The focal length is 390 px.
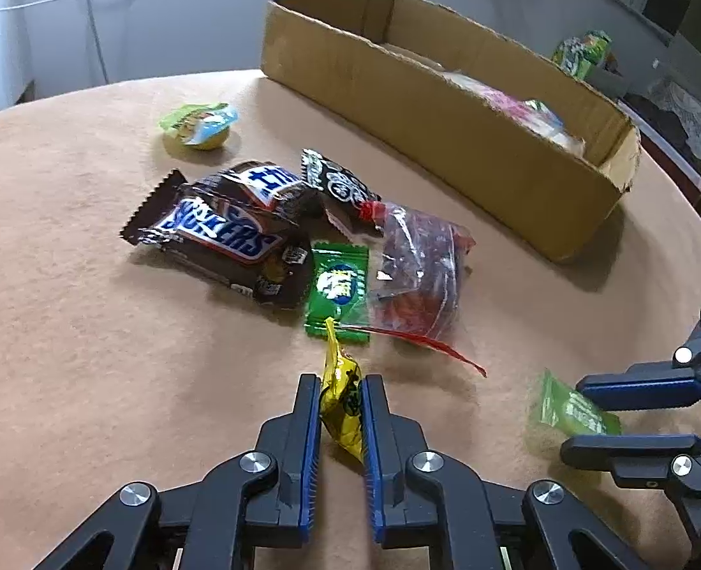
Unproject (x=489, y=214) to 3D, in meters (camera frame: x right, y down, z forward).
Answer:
(0.081, -0.041, 0.216)

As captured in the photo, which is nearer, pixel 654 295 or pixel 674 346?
pixel 674 346

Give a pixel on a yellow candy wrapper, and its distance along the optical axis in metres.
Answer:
[341,404], 0.112 metres

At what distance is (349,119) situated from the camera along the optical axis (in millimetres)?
237

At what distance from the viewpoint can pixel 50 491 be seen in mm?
89

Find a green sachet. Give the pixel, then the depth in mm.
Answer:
[339, 288], 158 mm

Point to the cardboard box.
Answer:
[412,115]

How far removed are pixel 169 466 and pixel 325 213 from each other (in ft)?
0.385

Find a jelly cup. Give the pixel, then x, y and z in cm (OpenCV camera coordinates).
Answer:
(198, 129), at (-7.9, -8.1, 18.3)

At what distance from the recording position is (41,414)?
0.339ft

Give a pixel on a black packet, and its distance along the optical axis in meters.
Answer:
(339,179), 0.173 meters

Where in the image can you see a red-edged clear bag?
(422, 269)

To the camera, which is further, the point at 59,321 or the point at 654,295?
the point at 654,295

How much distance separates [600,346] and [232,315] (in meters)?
0.181

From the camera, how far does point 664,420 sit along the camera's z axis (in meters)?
0.155

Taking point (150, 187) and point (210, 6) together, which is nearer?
point (150, 187)

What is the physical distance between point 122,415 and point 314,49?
0.221 metres

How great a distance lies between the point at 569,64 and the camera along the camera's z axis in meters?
0.705

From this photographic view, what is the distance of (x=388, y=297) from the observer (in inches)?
5.12

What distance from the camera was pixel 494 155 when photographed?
184mm

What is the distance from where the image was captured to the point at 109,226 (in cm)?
15.7

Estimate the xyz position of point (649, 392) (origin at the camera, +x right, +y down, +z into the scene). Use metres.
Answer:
(0.115, 0.041, 0.115)

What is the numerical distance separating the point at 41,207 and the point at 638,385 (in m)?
0.283
